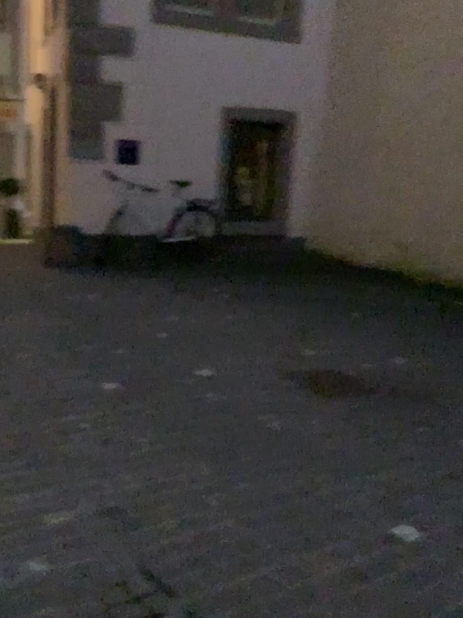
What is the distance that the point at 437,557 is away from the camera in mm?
2636

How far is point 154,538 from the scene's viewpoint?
2.75 metres

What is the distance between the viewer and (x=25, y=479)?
3163 millimetres

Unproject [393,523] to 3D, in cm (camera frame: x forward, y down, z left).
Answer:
(286, 78, -59)

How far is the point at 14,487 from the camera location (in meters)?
3.09

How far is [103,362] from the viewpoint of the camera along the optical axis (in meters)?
4.85

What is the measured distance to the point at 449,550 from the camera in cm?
268

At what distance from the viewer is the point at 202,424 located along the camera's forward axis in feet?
12.5

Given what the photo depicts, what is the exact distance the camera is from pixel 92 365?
4.77 m

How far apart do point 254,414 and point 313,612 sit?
1.68 meters

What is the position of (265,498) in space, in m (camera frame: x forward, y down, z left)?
(3.06, 0.74, -0.13)

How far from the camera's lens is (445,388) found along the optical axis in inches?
173

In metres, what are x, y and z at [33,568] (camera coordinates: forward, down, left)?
(2.52, 0.83, 0.63)
